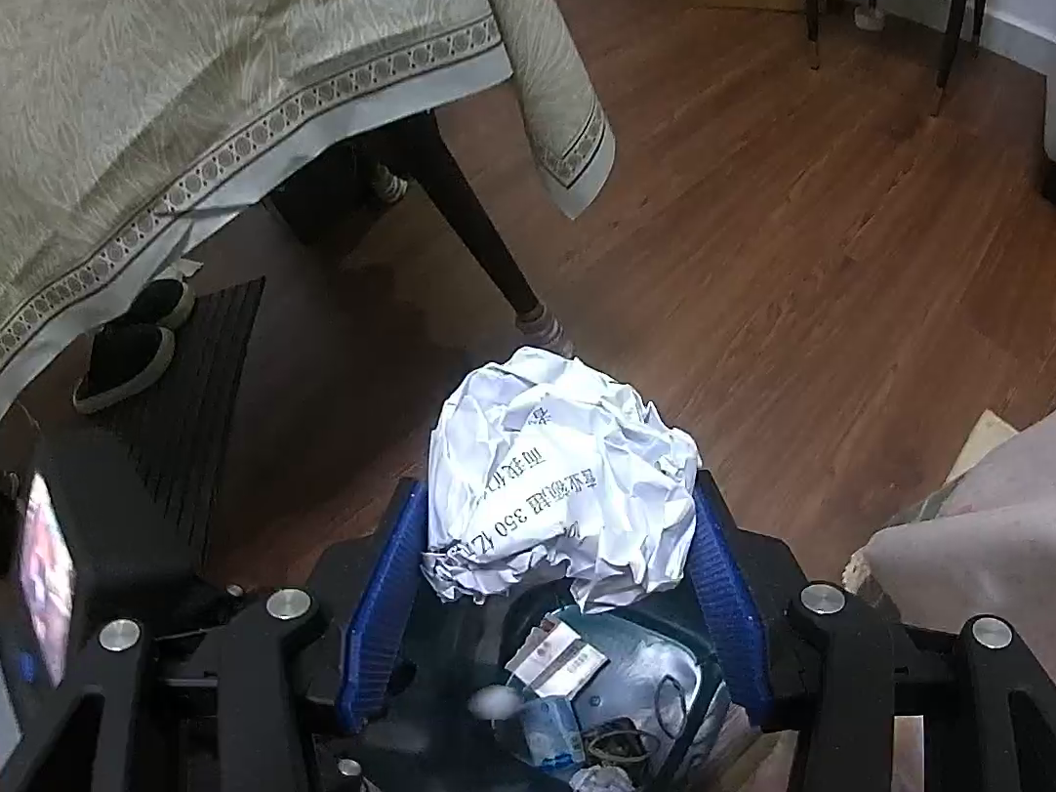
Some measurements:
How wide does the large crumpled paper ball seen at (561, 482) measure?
Around 4.9 cm, I'd say.
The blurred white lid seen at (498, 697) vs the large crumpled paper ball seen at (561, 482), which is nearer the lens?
the large crumpled paper ball
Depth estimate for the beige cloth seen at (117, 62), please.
Close to 25.4 cm.
